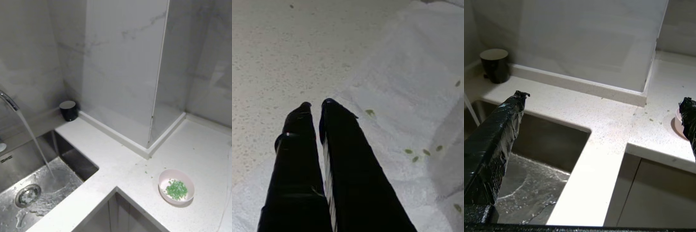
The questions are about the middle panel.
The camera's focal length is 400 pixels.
How far off is the white towel @ (x=420, y=56) from whoever took this picture? Round it.
51 centimetres, roughly.
depth check: point (x=316, y=1) vs point (x=428, y=182), which is farther
Looks like point (x=316, y=1).
What is the depth value of point (x=452, y=193)? Round it.
It's about 37 centimetres away.
